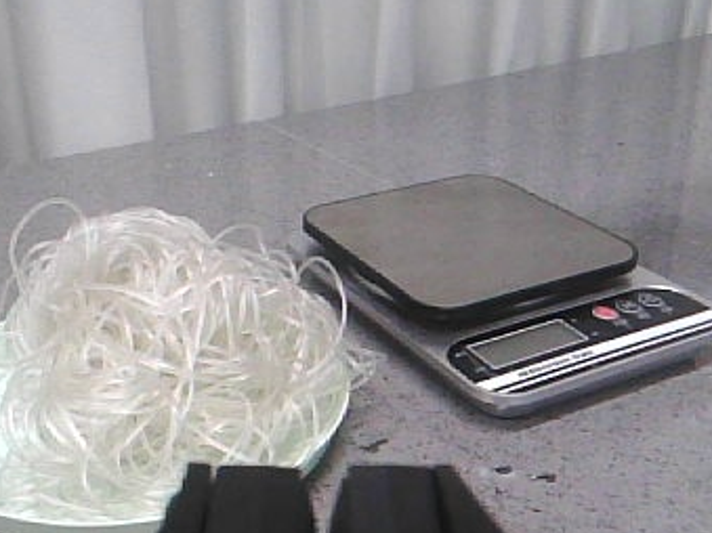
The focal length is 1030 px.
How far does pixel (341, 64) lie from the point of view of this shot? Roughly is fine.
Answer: Approximately 36 in.
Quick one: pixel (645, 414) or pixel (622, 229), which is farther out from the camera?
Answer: Pixel (622, 229).
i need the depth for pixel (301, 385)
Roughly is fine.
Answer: Approximately 16 in.
